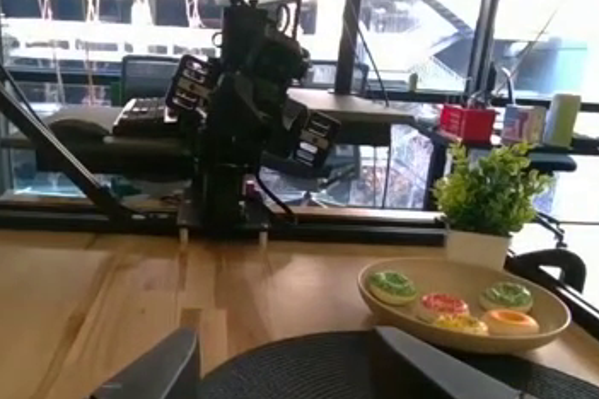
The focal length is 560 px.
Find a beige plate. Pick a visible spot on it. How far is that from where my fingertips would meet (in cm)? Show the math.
Where the fingertips would meet: pixel (296, 348), depth ≈ 10.9 cm
Beige plate: pixel (442, 277), depth ≈ 61.0 cm
Ahead = object depth - fingertip depth = 61.0 - 10.9 = 50.1 cm
Right of the fingertips ≈ 20.9 cm
Down from the fingertips ≈ 0.7 cm
Total distance = √(ahead² + right² + down²) = √(50.1² + 20.9² + 0.7²) = 54.3 cm
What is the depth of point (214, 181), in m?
0.74
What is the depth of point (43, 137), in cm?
71.1
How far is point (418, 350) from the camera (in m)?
0.09
